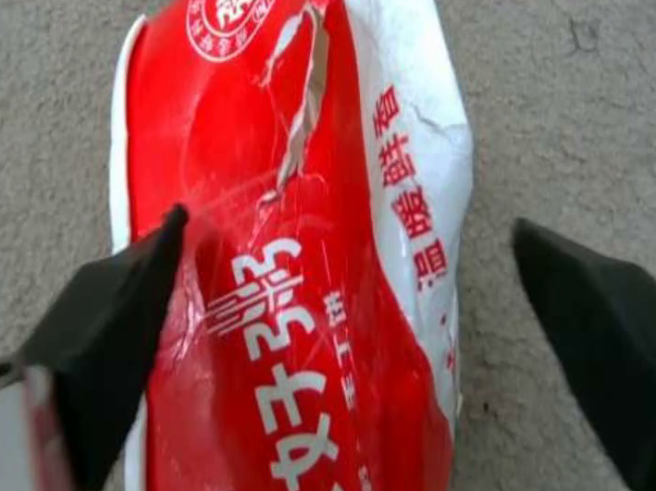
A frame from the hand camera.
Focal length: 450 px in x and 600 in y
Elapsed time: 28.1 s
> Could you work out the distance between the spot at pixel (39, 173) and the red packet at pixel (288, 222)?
10.5cm
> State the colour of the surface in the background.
The surface is grey.
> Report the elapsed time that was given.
28.1 s
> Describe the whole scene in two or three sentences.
A crumpled red and white paper package with Chinese characters printed on it lies on a rough grey surface. Its upper part is torn and creased. Blurry dark gripper fingers reach in from the left and right edges of the view.
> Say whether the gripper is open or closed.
The gripper is open.
